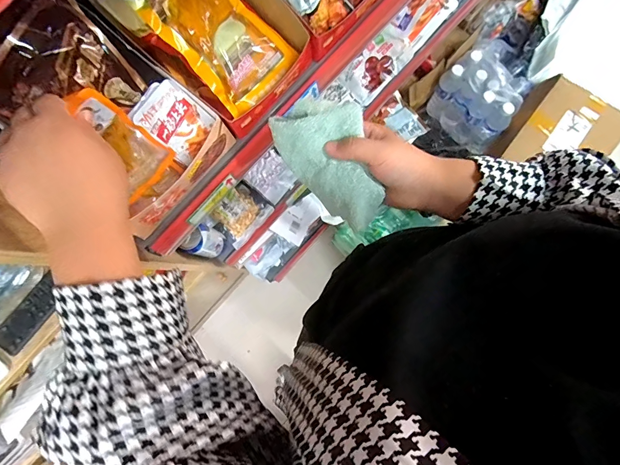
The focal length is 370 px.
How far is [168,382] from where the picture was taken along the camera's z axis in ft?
0.84

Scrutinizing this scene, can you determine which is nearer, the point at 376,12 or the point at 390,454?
the point at 390,454

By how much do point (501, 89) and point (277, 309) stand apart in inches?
40.12

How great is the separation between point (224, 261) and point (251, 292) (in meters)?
0.54

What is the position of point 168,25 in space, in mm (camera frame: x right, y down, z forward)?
(-166, -244, 431)

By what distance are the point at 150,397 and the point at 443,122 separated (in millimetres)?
1173

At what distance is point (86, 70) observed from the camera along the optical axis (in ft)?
1.35

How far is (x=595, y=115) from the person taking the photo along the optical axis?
986 millimetres

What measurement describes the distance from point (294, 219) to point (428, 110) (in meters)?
0.58

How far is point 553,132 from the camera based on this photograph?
983 mm

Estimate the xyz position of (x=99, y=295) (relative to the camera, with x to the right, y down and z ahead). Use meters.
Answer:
(-0.146, 0.043, 0.254)

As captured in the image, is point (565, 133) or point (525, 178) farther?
point (565, 133)

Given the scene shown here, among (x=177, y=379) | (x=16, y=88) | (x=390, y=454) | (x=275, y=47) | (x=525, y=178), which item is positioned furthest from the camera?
(x=275, y=47)

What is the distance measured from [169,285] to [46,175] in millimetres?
120

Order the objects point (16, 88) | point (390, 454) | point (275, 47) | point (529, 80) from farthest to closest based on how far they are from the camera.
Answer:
point (529, 80) → point (275, 47) → point (16, 88) → point (390, 454)

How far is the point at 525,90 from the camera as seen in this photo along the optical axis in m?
1.08

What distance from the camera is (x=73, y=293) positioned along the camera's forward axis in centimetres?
25.4

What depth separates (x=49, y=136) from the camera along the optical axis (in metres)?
0.27

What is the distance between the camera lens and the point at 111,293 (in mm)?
259

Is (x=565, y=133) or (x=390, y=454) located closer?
(x=390, y=454)

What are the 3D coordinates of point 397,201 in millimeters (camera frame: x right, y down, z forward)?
(94, -33, 392)

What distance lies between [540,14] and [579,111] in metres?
0.37

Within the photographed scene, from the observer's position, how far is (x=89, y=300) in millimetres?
252
